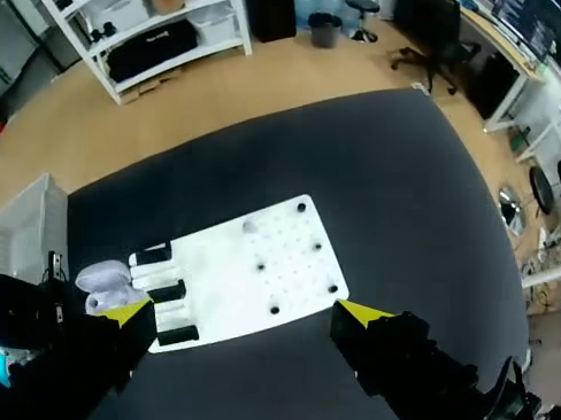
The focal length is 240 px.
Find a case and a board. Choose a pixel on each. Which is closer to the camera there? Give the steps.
Case: pixel (105, 285), depth ≈ 15.1 cm
Board: pixel (277, 256), depth ≈ 32.6 cm
Compare the depths: 15.1 < 32.6
Closer to the camera: case
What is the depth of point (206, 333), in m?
0.303
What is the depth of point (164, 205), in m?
0.385
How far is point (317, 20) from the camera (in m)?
1.351
